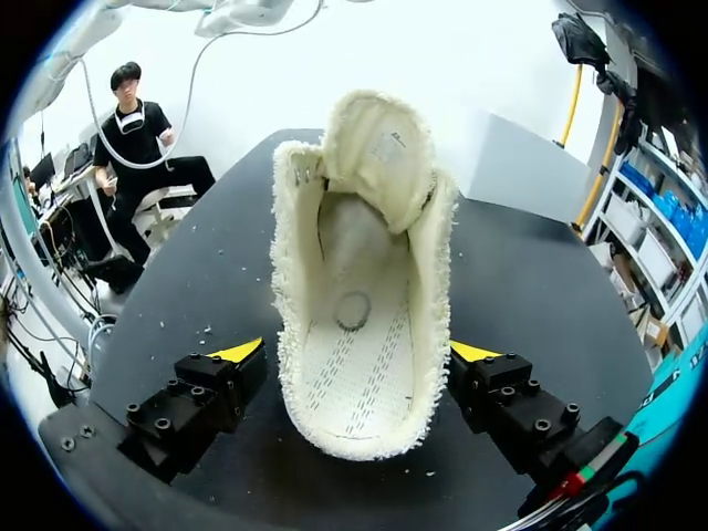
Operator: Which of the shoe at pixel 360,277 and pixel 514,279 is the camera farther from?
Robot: Probably pixel 514,279.
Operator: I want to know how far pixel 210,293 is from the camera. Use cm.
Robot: I'd estimate 15.5 centimetres.
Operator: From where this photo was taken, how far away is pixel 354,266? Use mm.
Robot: 178 millimetres, roughly.
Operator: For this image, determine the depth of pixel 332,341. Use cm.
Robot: Roughly 12.9 centimetres.
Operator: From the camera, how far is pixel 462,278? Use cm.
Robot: Roughly 19.6 centimetres.
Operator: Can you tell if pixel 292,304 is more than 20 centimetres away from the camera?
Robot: No.
